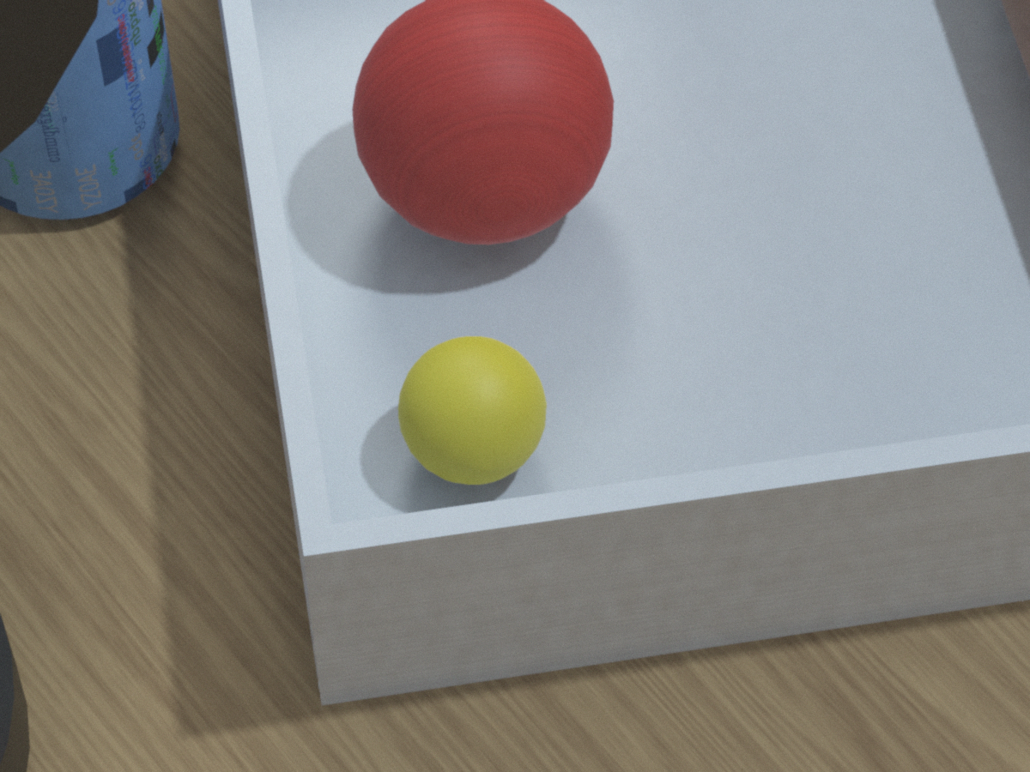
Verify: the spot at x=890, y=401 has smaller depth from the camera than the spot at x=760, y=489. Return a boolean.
False
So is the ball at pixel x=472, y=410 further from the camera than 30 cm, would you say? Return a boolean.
True
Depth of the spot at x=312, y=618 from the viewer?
67.5 cm.
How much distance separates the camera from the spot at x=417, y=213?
76.0 cm.
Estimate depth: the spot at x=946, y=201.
80.3 cm.
